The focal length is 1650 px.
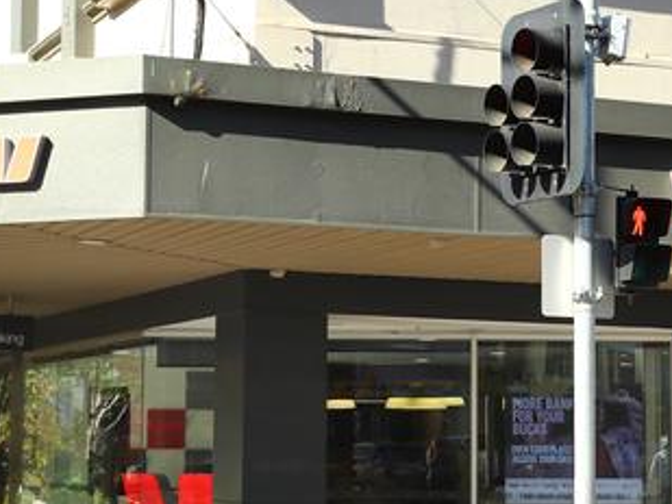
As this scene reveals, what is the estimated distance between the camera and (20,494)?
22592 mm

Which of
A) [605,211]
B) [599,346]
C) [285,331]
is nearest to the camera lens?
[605,211]

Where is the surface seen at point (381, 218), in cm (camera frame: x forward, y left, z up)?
(1325, -37, 27)

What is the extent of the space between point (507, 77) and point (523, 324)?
7452 millimetres

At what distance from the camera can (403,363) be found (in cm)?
1831

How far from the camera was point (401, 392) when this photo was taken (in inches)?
722

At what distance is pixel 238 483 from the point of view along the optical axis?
608 inches

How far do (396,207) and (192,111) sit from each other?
5.97ft

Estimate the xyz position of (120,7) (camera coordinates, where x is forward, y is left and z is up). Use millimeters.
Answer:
(17155, 2208, 2515)

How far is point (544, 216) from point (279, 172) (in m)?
2.30

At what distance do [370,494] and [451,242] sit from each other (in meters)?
5.24

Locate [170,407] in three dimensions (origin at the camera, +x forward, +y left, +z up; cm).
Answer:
(1868, 186, -175)

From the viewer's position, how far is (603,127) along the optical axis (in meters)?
13.9

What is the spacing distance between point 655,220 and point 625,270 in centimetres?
37

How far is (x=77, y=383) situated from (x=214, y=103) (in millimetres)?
8806

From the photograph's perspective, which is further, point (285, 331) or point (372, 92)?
point (285, 331)

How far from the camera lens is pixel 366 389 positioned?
60.2 feet

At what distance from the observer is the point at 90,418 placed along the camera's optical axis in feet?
67.2

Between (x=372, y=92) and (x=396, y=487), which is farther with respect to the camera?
(x=396, y=487)

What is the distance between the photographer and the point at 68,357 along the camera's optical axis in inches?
833

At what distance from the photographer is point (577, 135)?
31.9 feet

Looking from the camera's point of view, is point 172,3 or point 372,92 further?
point 172,3

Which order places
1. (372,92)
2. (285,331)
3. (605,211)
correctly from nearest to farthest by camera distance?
(605,211) < (372,92) < (285,331)
